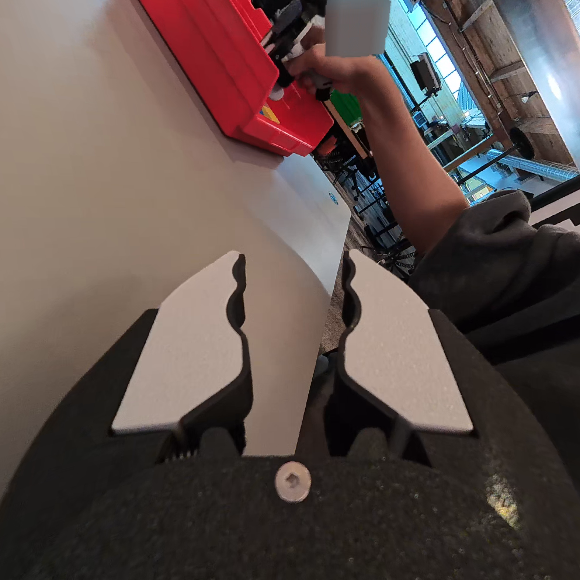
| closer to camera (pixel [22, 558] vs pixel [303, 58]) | pixel [22, 558] |
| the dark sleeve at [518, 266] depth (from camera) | 311mm |
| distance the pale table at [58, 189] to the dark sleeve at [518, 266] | 404mm |
